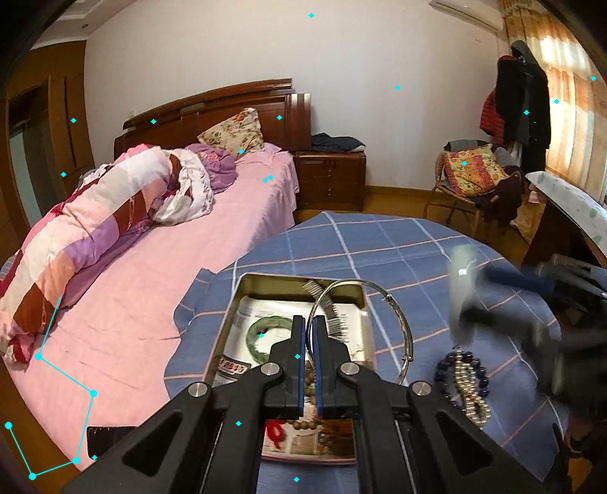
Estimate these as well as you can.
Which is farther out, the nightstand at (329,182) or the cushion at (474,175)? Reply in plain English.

The more distant is the nightstand.

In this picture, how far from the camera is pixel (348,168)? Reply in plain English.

1.58 m from the camera.

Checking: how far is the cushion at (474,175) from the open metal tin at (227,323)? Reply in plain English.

Estimated: 1.54 m.

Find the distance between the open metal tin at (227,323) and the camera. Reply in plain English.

It's roughly 0.23 m from the lens.

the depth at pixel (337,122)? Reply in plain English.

1.70 m.

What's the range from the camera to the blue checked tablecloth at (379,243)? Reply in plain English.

0.40 m from the camera.

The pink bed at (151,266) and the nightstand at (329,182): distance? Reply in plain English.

That's roughly 1.37 m.

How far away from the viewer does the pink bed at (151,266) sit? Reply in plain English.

0.60 m.

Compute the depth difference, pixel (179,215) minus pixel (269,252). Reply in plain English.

0.42 m, approximately.

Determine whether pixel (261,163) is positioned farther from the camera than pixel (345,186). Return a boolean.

false

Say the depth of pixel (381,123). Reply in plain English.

Pixel (381,123) sits about 1.67 m away.

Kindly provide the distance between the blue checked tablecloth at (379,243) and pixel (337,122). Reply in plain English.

1.74 m or so.

